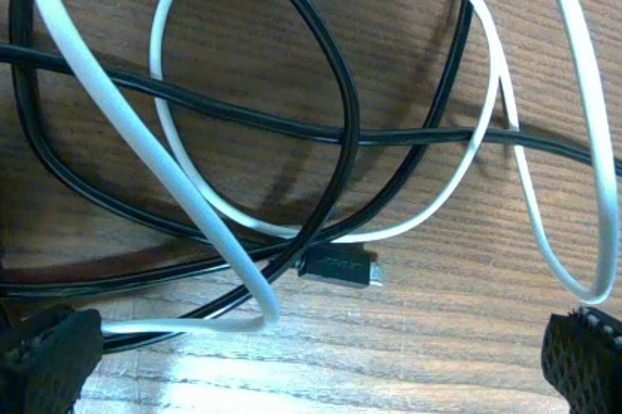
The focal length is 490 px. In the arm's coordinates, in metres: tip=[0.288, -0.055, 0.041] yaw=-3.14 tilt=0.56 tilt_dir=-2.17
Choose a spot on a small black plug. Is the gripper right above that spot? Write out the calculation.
Small black plug: pixel (337, 265)
Going straight down, the gripper lands at: (279, 292)
Offset right in the image ~ 0.020 m
Offset up in the image ~ 0.004 m
Image right, in the arm's axes = (cos(yaw), sin(yaw)) = (cos(-3.14), sin(-3.14)) = (-1.000, -0.002)
Image up, in the arm's axes = (-sin(yaw), cos(yaw)) = (0.002, -1.000)
Move = offset right * image right + offset up * image up = 0.020 * (-1.000, -0.002) + 0.004 * (0.002, -1.000) = (-0.020, -0.004) m
New position = tip + move = (0.288, -0.055) + (-0.020, -0.004) = (0.268, -0.059) m
Length of the move = sqrt((-0.020)**2 + (-0.004)**2) = 0.02040 m
Lined up (within 0.02 m)? 0.02040 >= 0.02, so no
